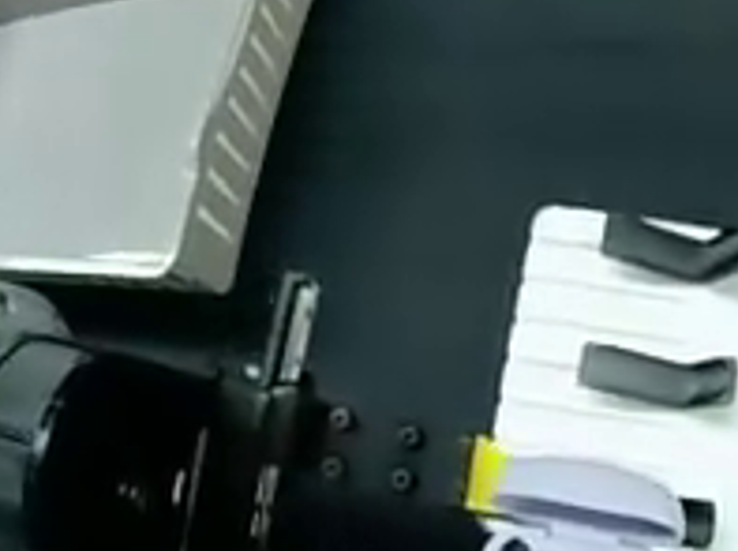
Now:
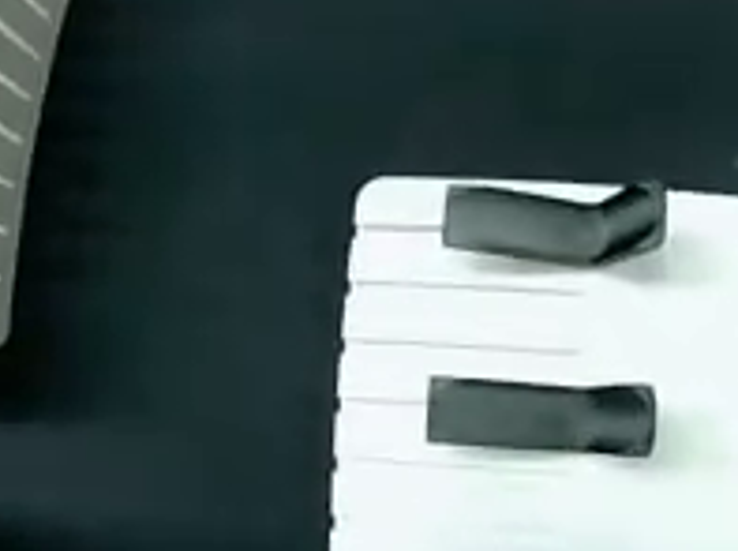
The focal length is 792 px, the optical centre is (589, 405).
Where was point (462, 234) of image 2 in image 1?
[615, 249]
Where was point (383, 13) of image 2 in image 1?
[557, 87]
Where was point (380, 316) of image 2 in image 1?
[545, 302]
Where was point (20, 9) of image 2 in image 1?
[271, 38]
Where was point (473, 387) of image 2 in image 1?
[613, 353]
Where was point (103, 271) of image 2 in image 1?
[321, 247]
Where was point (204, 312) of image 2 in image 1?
[404, 286]
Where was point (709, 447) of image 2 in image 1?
out of view
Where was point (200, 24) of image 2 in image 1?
[413, 74]
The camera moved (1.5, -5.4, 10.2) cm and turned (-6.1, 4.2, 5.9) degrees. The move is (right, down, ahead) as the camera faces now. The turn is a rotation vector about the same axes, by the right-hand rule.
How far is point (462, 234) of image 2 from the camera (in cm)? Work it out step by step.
In image 1: (615, 249)
Lens distortion: small
With the camera's turn undone = (615, 249) rotated by (6.1, -4.2, -5.9) degrees = (536, 160)
Parallax in x = 536 - 462 = 74 px
Pixels from centre = 536 - 589 = -53 px
Depth = (focal length * move right - pixels from centre * move ahead) / parallax = (792 * 1.5 - (-53) * 10.2) / 74 = (1188 - (-540.6)) / 74 = 1728.6 / 74 = 23.4 cm
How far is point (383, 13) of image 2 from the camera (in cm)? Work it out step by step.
In image 1: (557, 87)
Lens distortion: too large to triangulate
Depth by eye: about 27.4 cm
